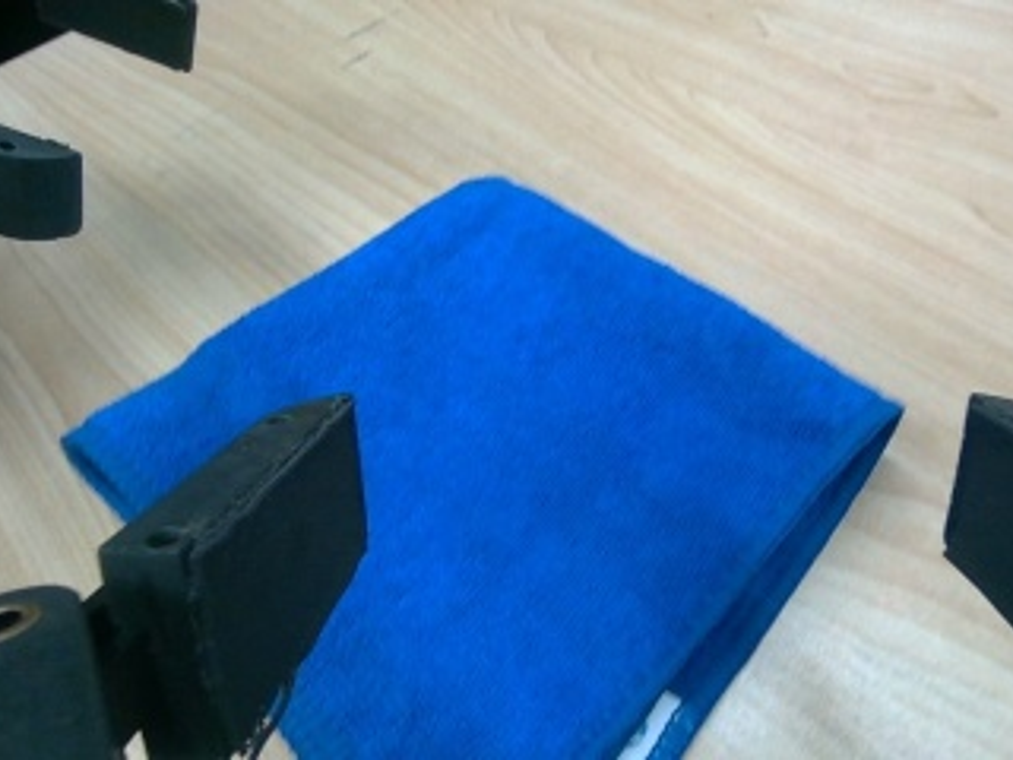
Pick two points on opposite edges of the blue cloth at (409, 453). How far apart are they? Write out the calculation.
True size ≈ 15.3 cm
Endpoints: (225, 331), (734, 670)
Apparent size = √((734 − 225)² + (670 − 331)²) = 612 px
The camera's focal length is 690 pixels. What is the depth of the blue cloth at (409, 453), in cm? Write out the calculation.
Distance from the camera = focal length × true size / apparent size = 690 × 15.3 / 612 = 17.2 cm
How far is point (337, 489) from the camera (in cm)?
8.7
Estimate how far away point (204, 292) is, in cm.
24.3
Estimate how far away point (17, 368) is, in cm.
23.3
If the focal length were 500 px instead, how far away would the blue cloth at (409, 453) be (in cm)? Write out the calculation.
Distance from the camera = focal length × true size / apparent size = 500 × 15.3 / 612 = 12.5 cm
